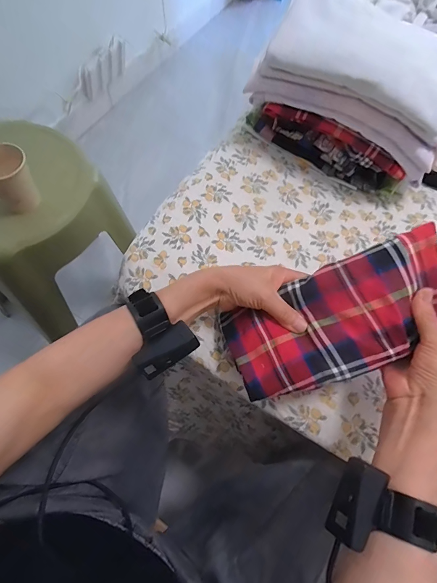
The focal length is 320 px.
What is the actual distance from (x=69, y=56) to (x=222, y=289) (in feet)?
4.087

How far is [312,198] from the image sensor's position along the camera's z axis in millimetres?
551

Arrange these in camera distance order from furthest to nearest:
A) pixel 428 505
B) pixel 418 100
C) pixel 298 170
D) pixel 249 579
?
pixel 298 170, pixel 418 100, pixel 249 579, pixel 428 505

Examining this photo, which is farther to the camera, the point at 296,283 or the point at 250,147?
the point at 250,147

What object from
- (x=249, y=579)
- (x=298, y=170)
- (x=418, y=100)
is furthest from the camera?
(x=298, y=170)

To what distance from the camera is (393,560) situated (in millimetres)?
263

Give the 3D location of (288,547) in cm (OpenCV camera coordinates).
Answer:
(8.4, 31.2, 37.7)

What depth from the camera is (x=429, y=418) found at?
310mm

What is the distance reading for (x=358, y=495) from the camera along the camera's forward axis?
0.895 ft

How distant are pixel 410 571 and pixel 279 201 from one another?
47.0cm

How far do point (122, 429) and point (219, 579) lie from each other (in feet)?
0.729

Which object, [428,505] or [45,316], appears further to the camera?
[45,316]

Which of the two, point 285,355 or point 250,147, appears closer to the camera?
point 285,355

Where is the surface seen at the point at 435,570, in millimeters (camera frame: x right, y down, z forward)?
(180, 233, 263)

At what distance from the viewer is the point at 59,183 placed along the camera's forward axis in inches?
21.06

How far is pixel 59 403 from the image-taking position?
12.27 inches

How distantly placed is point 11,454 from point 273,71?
0.558m

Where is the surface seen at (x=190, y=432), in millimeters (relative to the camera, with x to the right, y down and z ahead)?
(-54, 272, 596)

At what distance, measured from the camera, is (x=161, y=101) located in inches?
57.98

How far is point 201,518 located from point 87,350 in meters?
0.353

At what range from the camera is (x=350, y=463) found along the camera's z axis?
288 millimetres

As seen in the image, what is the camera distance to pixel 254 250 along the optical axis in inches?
19.32

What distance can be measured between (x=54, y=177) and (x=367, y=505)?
0.606 meters
